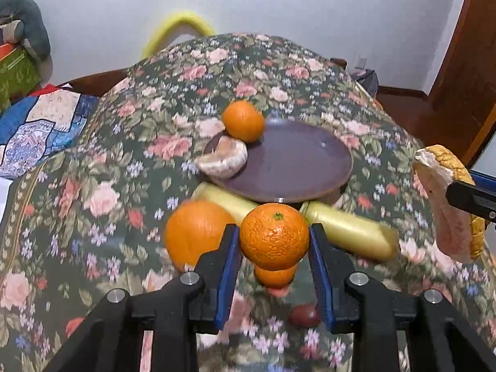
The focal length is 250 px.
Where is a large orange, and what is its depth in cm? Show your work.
Pixel: (274, 233)
Endpoints: (239, 237), (308, 237)
Apparent size = 308 − 239 = 69 px
Physical size ≈ 3.1 cm
Distance from the camera = focal length × physical size / apparent size = 250 × 3.1 / 69 = 11.2 cm
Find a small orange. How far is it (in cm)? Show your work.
Pixel: (244, 122)
Endpoints: (227, 106), (259, 137)
Apparent size = √((259 − 227)² + (137 − 106)²) = 45 px
Physical size ≈ 6.2 cm
Distance from the camera = focal length × physical size / apparent size = 250 × 6.2 / 45 = 34.4 cm
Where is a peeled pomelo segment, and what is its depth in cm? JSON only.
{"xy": [224, 163], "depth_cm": 27.3}
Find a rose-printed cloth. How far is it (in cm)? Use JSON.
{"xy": [85, 218], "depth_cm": 20.4}
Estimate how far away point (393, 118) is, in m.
1.750
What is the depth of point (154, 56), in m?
0.616
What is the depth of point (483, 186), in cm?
13.8
